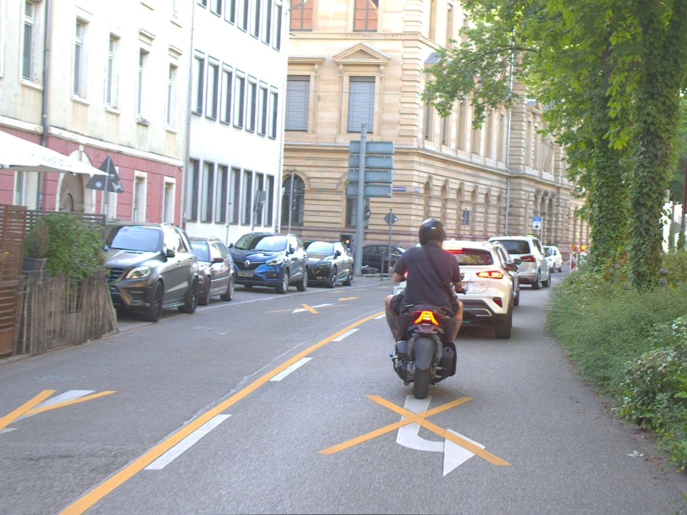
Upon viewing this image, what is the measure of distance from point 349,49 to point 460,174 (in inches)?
381

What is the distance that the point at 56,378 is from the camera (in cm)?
1571

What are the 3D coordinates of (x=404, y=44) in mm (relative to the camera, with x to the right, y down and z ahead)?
(2933, -10181, 70945)

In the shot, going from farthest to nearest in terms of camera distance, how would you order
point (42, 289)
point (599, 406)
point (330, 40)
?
point (330, 40)
point (42, 289)
point (599, 406)

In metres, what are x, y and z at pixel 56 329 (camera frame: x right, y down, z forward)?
(-3.69, 0.93, 18.86)

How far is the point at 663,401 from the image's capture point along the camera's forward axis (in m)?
11.1

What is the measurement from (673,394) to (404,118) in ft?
199

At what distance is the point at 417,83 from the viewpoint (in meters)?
70.7

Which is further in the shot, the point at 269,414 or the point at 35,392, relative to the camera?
the point at 35,392

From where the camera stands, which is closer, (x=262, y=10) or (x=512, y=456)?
(x=512, y=456)

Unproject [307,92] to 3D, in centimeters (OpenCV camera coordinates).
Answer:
(-177, -806, 7238)

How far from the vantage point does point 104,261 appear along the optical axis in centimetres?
2086

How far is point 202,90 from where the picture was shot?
46.4 m

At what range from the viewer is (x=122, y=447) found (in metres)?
10.6

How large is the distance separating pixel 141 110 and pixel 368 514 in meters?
32.8

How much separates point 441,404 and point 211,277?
601 inches

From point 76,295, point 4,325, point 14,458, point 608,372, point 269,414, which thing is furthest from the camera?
point 76,295

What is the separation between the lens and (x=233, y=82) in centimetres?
5001

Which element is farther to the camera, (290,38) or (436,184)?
(436,184)

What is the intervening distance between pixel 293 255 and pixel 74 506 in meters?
31.0

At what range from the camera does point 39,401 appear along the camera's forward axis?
44.1 feet

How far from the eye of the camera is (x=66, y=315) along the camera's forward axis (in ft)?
63.6

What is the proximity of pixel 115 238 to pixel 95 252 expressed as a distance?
175 centimetres
